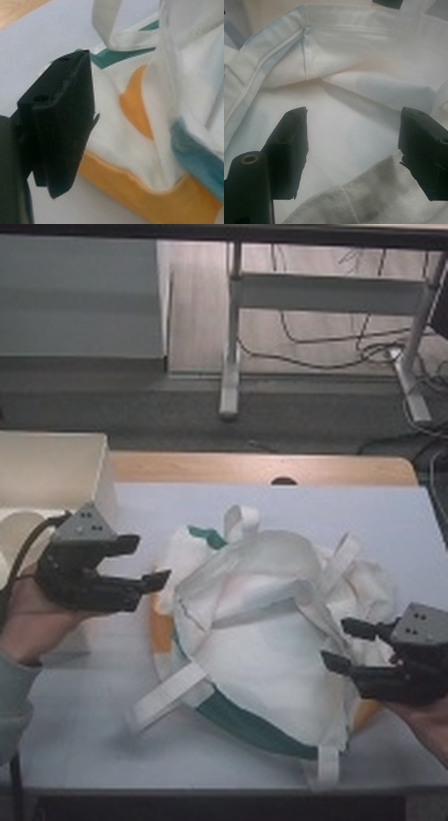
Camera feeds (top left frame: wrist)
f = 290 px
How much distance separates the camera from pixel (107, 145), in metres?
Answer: 0.22 metres
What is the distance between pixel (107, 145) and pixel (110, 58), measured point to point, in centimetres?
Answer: 15 centimetres
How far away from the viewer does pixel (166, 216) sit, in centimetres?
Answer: 20 centimetres
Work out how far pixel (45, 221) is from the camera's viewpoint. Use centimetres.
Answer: 25 centimetres
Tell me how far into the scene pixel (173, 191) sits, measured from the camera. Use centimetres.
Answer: 20 centimetres
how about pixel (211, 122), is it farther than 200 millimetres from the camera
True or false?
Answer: True
